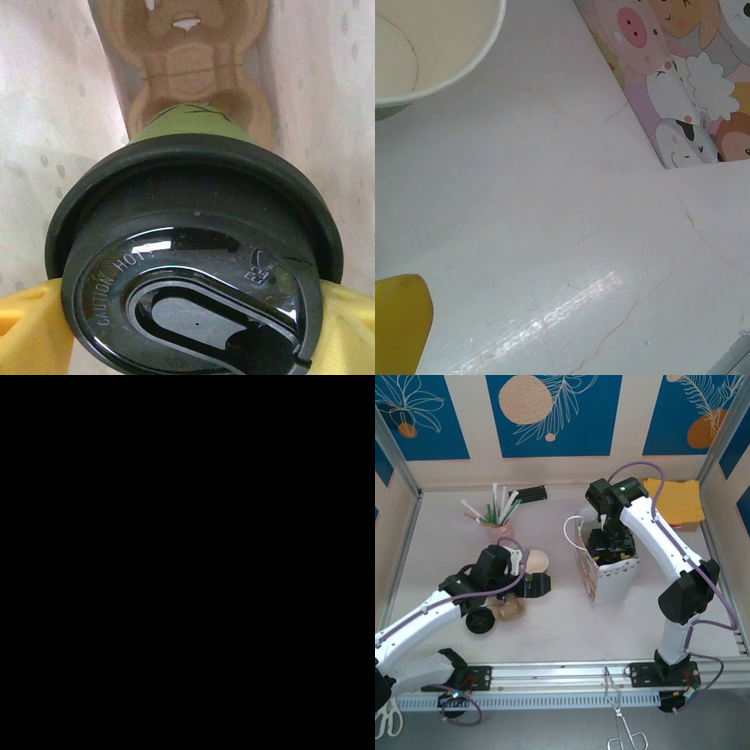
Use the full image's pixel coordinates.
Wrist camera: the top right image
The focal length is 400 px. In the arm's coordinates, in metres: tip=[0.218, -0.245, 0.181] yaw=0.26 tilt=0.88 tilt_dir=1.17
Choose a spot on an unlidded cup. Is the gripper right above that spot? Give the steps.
Unlidded cup: pixel (378, 13)
Going straight down, the gripper lands at: (453, 255)
Gap right in the image ≈ -0.051 m
Gap up in the image ≈ 0.130 m
Image right, in the arm's axes = (cos(yaw), sin(yaw)) = (cos(0.26), sin(0.26)) = (0.966, 0.257)
Image up, in the arm's axes = (-sin(yaw), cos(yaw)) = (-0.257, 0.966)
Move = gap right × image right + gap up × image up = -0.051 × (0.966, 0.257) + 0.130 × (-0.257, 0.966) = (-0.083, 0.112) m
New position = tip + move = (0.218, -0.245) + (-0.083, 0.112) = (0.135, -0.133) m
Distance to move = √((-0.083)² + 0.112²) = 0.139 m
Lined up (within 0.02 m)? 0.139 ≥ 0.02, so no
